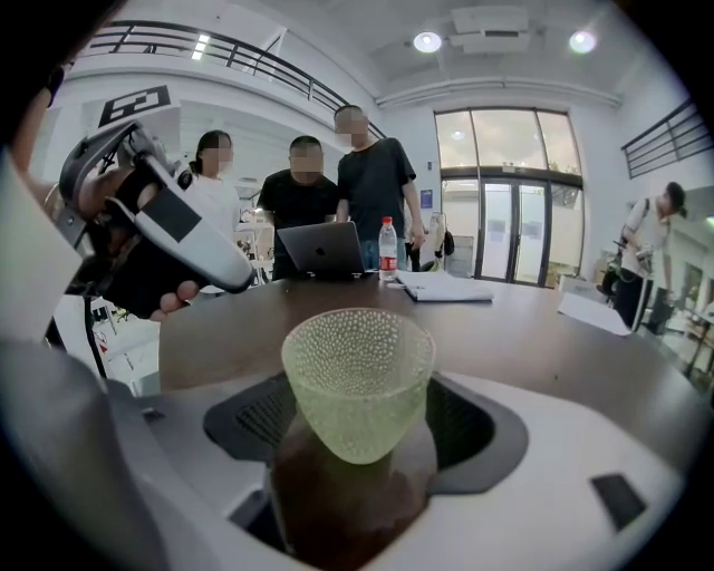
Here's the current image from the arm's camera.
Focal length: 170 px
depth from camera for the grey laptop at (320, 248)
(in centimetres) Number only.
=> 59.3
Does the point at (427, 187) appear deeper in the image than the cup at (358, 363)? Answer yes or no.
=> Yes
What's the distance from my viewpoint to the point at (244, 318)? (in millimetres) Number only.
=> 330
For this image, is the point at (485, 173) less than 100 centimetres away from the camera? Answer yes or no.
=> No
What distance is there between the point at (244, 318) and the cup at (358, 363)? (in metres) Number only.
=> 0.326
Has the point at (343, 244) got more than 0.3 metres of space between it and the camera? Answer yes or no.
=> Yes
